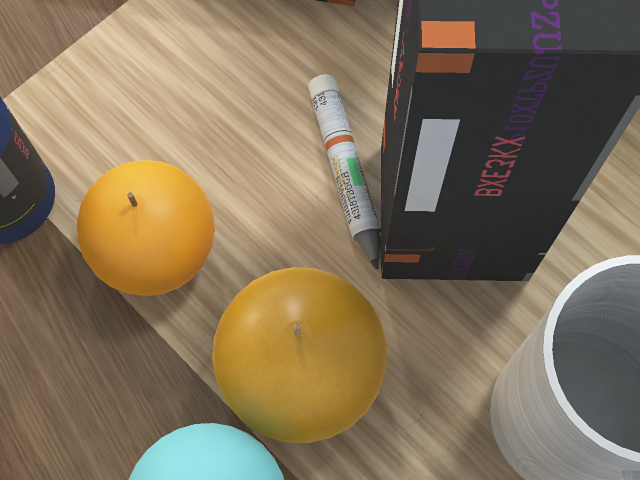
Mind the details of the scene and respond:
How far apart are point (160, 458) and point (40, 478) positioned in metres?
0.086

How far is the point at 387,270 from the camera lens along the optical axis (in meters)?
0.443

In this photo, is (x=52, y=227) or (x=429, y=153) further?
(x=52, y=227)

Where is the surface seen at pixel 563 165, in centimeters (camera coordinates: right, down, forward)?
(8.4, -2.6, 33.2)

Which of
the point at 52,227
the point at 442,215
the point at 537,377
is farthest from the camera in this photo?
the point at 52,227

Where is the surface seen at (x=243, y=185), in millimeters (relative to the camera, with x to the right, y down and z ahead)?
(-38, -27, 472)

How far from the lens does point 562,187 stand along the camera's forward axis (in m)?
0.350

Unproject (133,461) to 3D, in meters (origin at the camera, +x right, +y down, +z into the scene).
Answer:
(-0.083, 0.099, 0.427)

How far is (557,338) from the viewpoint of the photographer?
432mm

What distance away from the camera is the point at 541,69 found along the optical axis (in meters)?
0.272

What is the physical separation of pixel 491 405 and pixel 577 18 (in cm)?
21.3

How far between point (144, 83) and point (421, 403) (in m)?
0.215

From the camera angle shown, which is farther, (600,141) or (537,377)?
(537,377)

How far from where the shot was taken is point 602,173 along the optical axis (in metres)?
0.473

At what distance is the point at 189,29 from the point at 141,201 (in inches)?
5.30

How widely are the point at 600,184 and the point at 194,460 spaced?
0.242m

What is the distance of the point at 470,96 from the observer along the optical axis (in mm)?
288

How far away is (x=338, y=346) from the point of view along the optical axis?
14.83 inches

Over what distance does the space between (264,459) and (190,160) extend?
16.6 centimetres

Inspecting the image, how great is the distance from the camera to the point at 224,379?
38.9 cm

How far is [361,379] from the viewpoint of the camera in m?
0.382

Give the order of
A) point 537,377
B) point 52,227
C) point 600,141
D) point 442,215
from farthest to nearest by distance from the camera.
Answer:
point 52,227, point 442,215, point 537,377, point 600,141
